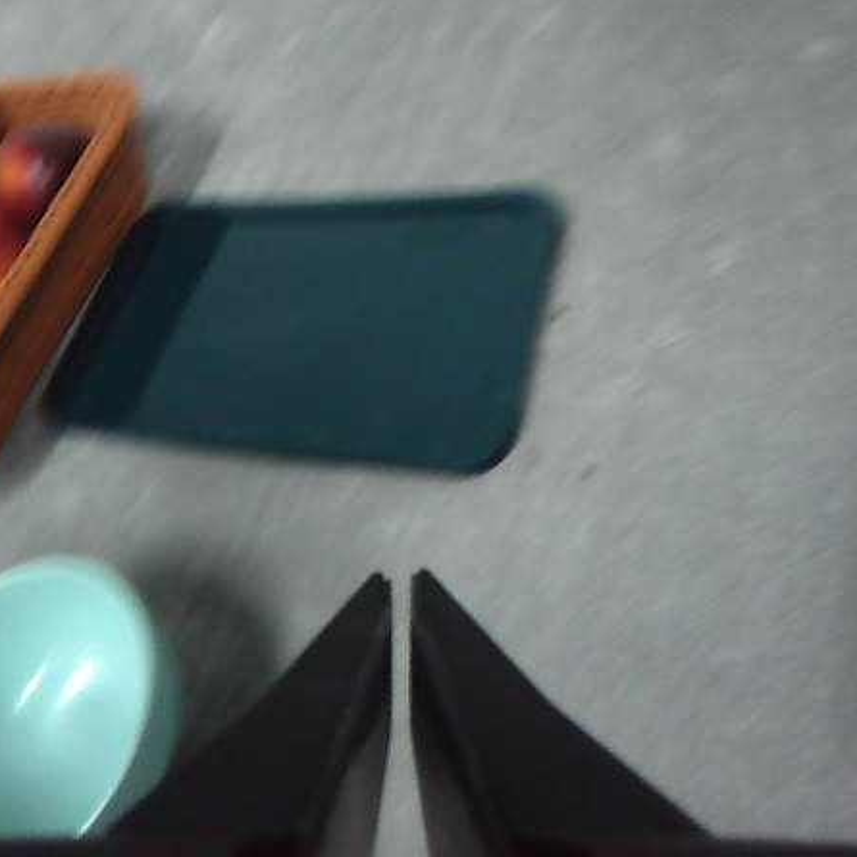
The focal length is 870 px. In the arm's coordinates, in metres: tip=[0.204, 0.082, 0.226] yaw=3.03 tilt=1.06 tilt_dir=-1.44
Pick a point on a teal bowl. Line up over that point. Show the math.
Teal bowl: at (27, 723)
Going straight down, the gripper lands at: (647, 850)
Offset right in the picture ≈ -0.247 m
Offset up in the picture ≈ 0.058 m
Picture right, in the arm's axes = (cos(yaw), sin(yaw)) = (cos(3.03), sin(3.03)) = (-0.994, 0.111)
Picture up, in the arm's axes = (-sin(yaw), cos(yaw)) = (-0.111, -0.994)
Move = offset right × picture right + offset up × picture up = -0.247 × (-0.994, 0.111) + 0.058 × (-0.111, -0.994) = (0.239, -0.085) m
New position = tip + move = (0.204, 0.082) + (0.239, -0.085) = (0.443, -0.003) m
Length of the move = √(0.239² + (-0.085)²) = 0.254 m
Already lined up (within 0.02 m)? 0.254 ≥ 0.02, so no
